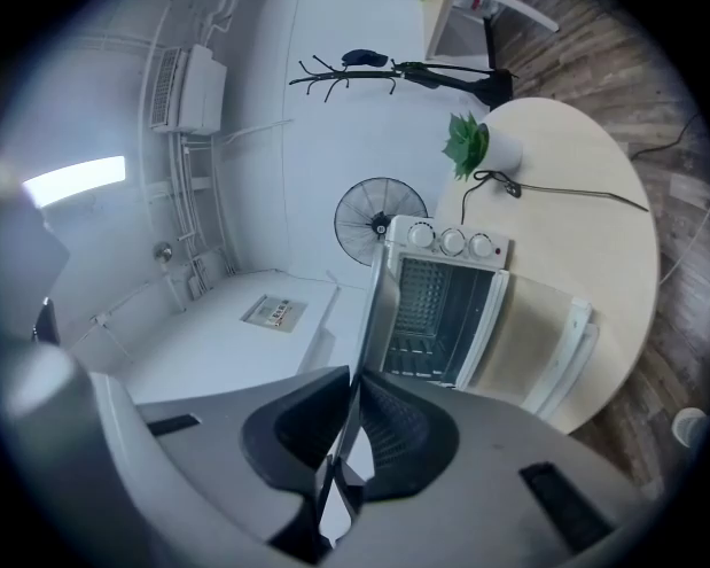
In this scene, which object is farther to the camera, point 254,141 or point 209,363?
point 254,141

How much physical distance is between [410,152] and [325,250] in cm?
136.9

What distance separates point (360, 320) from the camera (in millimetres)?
1674

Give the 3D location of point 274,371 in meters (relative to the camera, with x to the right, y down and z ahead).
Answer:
(-0.569, 0.623, 1.091)

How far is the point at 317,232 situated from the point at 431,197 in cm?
127.5

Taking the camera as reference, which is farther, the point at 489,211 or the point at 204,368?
the point at 204,368

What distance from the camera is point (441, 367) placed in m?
0.45

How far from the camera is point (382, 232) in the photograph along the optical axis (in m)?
1.39

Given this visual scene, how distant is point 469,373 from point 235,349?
5.053 feet

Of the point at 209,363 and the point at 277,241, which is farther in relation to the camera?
the point at 277,241

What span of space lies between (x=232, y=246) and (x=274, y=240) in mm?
719

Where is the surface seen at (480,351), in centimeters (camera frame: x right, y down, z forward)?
(29.7, 16.2, 34.5)

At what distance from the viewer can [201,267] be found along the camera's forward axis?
169.8 cm

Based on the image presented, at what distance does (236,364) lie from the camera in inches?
42.83

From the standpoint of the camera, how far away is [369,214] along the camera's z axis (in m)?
1.36

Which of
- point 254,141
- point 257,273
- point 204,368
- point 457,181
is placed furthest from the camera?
point 257,273

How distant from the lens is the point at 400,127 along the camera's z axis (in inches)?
48.56

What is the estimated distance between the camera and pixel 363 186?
1219 mm

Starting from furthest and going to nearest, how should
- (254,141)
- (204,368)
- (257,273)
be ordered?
(257,273) > (254,141) > (204,368)

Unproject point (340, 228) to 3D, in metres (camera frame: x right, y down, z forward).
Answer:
(-0.128, -0.473, 1.436)

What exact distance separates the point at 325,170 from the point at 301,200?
41.5 centimetres

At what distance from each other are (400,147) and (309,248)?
1.46 metres

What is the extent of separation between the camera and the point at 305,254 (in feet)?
6.70
